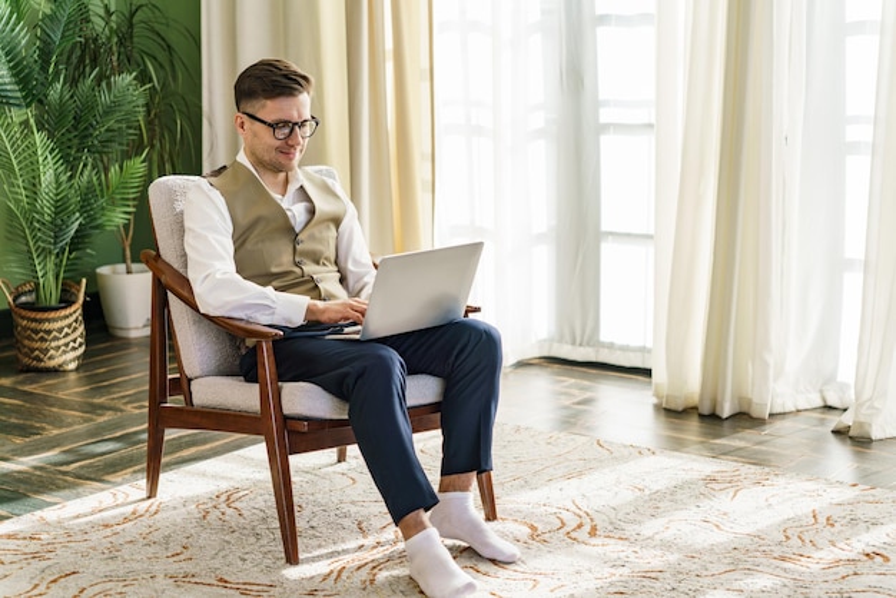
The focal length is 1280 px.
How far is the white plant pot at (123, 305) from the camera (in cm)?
523.0
